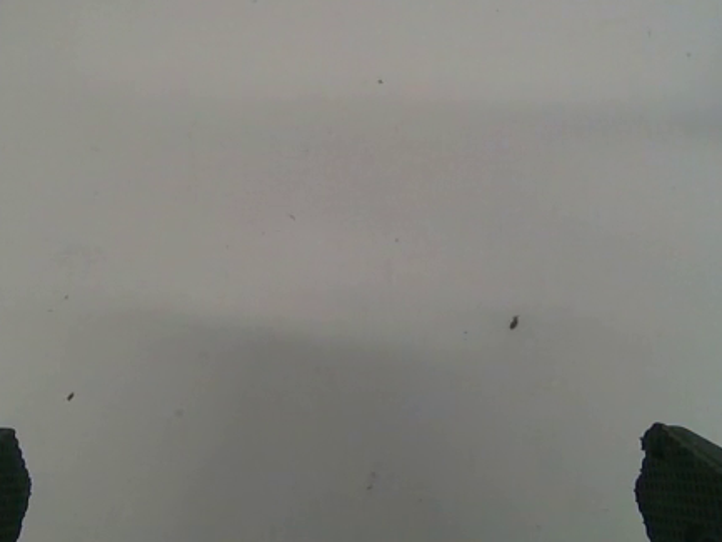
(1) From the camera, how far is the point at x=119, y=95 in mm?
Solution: 254
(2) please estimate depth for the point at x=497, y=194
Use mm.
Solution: 210
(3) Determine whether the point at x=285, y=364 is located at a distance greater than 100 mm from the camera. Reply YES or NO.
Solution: YES.
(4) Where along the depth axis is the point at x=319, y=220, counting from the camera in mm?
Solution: 210
